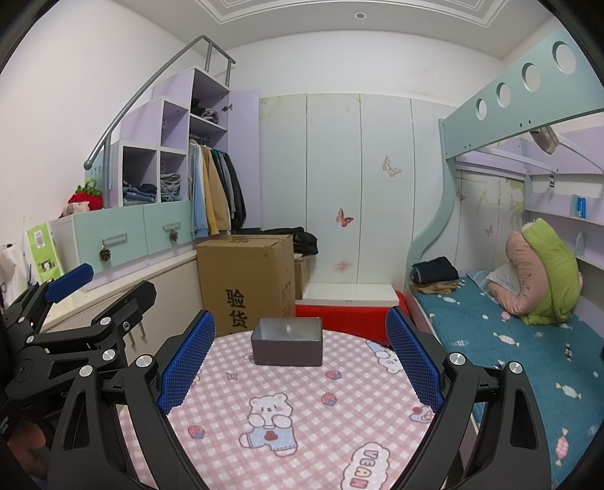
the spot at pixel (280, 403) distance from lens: 1 ft
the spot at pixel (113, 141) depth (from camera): 3 ft
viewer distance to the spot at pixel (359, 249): 6 ft
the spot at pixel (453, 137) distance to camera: 4 ft
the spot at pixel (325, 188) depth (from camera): 5 ft
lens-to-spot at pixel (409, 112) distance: 5 ft
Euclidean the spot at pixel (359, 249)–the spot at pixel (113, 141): 6 ft
